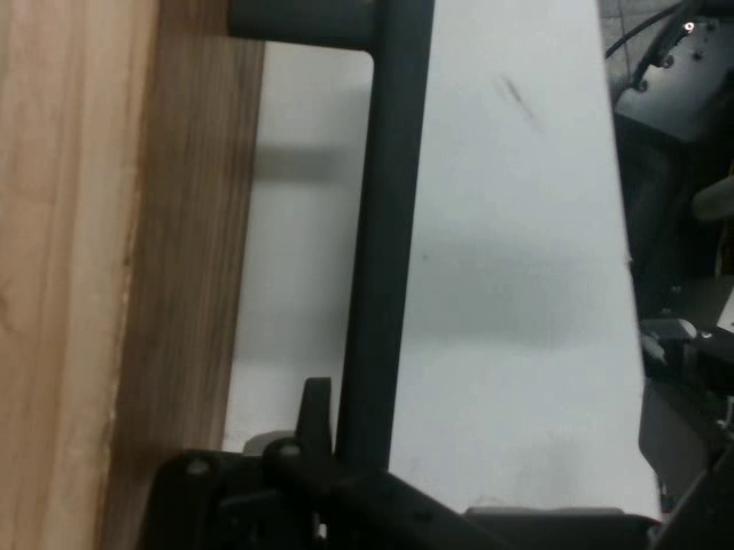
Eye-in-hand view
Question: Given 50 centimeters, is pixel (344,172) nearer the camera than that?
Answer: yes

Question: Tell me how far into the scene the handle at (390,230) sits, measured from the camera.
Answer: 14.2 centimeters

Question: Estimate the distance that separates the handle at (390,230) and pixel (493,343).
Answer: 12.6 centimeters

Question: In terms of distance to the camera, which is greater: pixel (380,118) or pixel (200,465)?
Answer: pixel (380,118)

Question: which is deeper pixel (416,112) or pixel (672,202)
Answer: pixel (672,202)

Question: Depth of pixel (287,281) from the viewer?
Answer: 25.9 centimeters

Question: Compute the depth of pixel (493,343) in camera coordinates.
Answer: 25.6 centimeters

